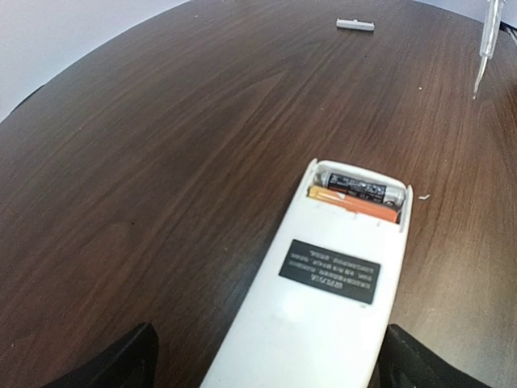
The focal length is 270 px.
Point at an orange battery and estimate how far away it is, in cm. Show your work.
Location: (352, 204)
Endpoints: (309, 190), (397, 218)
Size in pixels = sqrt((397 - 309)^2 + (218 - 190)^2) = 92 px
Actual size: about 4.2 cm
Distance = focal length * actual size / size in pixels = 270 * 4.2 / 92 = 12.3 cm
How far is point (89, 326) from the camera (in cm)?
10.8
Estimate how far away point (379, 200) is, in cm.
11.9
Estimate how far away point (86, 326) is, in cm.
10.8
